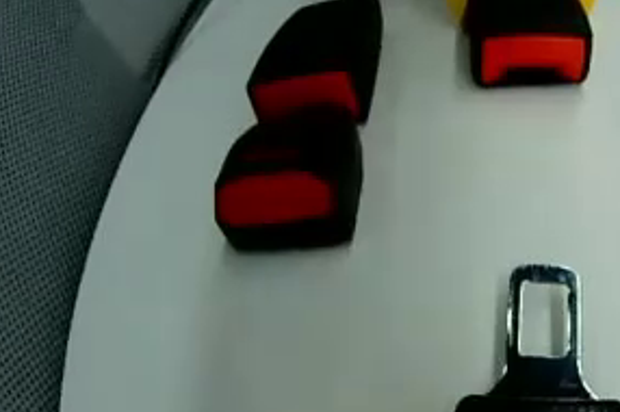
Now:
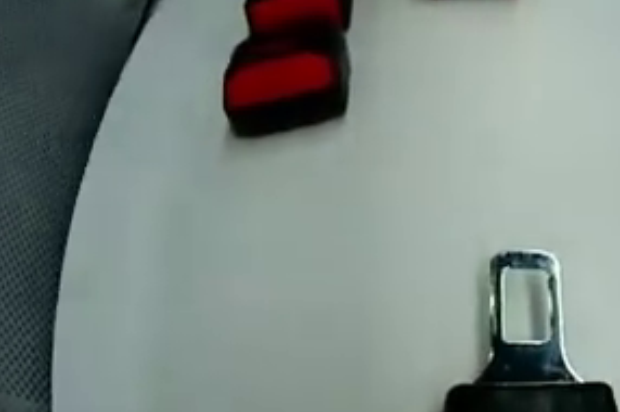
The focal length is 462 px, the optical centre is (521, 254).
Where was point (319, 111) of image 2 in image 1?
[319, 236]
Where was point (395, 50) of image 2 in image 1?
[420, 154]
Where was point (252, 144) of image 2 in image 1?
[252, 259]
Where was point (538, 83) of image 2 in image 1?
[586, 213]
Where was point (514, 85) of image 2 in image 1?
[557, 214]
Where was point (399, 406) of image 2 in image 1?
out of view
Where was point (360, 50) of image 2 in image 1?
[381, 150]
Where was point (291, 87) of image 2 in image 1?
[288, 210]
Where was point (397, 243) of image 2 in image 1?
out of view
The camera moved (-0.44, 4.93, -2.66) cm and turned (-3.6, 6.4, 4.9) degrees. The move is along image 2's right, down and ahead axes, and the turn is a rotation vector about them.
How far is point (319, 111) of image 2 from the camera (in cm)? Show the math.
Same point in image 1: (319, 236)
Lens distortion: too large to triangulate
Depth: about 16.5 cm
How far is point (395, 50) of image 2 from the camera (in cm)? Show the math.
Same point in image 1: (420, 154)
Lens distortion: too large to triangulate
Depth: about 19.7 cm
